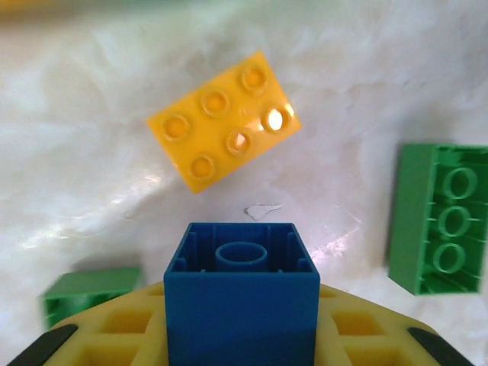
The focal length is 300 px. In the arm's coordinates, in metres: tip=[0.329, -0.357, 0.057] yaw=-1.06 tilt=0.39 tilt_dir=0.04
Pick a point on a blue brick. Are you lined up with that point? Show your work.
Blue brick: pixel (242, 282)
Going straight down, the gripper lands at: (224, 252)
Gap right in the image ≈ -0.008 m, after correcting for the viewing angle (in raw pixels, the point is right of the landing spot)
Gap up in the image ≈ 0.022 m, after correcting for the viewing angle (in raw pixels, the point is below the landing spot)
Image right, in the arm's axes = (cos(yaw), sin(yaw)) = (cos(-1.06), sin(-1.06)) = (0.489, -0.872)
Image up, in the arm's axes = (-sin(yaw), cos(yaw)) = (0.872, 0.489)
Move = gap right × image right + gap up × image up = -0.008 × (0.489, -0.872) + 0.022 × (0.872, 0.489) = (0.015, 0.018) m
New position = tip + move = (0.329, -0.357) + (0.015, 0.018) = (0.344, -0.339) m
Length of the move = √(0.015² + 0.018²) = 0.023 m
Lined up (within 0.02 m)? 0.023 ≥ 0.02, so no
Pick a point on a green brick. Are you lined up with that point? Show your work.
Green brick: pixel (90, 292)
Going straight down, the gripper lands at: (224, 252)
Gap right in the image ≈ -0.051 m
Gap up in the image ≈ -0.005 m
Image right, in the arm's axes = (cos(yaw), sin(yaw)) = (cos(-1.06), sin(-1.06)) = (0.489, -0.872)
Image up, in the arm's axes = (-sin(yaw), cos(yaw)) = (0.872, 0.489)
Move = gap right × image right + gap up × image up = -0.051 × (0.489, -0.872) + (-0.005) × (0.872, 0.489) = (-0.029, 0.042) m
New position = tip + move = (0.329, -0.357) + (-0.029, 0.042) = (0.300, -0.315) m
Length of the move = √((-0.029)² + 0.042²) = 0.051 m
Lined up (within 0.02 m)? 0.051 ≥ 0.02, so no
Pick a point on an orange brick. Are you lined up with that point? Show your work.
Orange brick: pixel (223, 123)
Going straight down, the gripper lands at: (224, 252)
Gap right in the image ≈ -0.003 m
Gap up in the image ≈ 0.054 m
Image right, in the arm's axes = (cos(yaw), sin(yaw)) = (cos(-1.06), sin(-1.06)) = (0.489, -0.872)
Image up, in the arm's axes = (-sin(yaw), cos(yaw)) = (0.872, 0.489)
Move = gap right × image right + gap up × image up = -0.003 × (0.489, -0.872) + 0.054 × (0.872, 0.489) = (0.046, 0.029) m
New position = tip + move = (0.329, -0.357) + (0.046, 0.029) = (0.375, -0.328) m
Length of the move = √(0.046² + 0.029²) = 0.054 m
Lined up (within 0.02 m)? 0.054 ≥ 0.02, so no
